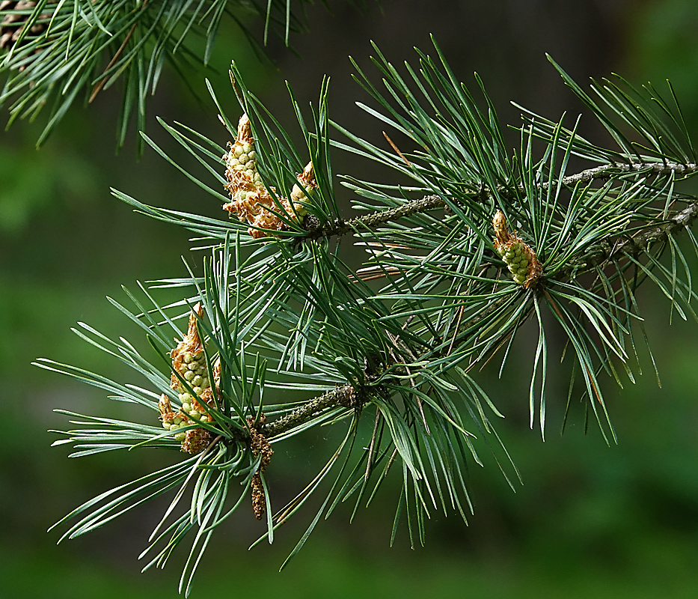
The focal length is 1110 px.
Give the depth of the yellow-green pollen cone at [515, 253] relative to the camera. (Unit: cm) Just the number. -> 34.5
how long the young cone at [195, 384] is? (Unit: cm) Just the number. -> 4.5
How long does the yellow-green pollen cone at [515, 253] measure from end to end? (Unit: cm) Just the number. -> 2.4
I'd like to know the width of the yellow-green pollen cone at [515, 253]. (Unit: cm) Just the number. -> 0.9
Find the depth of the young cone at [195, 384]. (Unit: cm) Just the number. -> 33.5
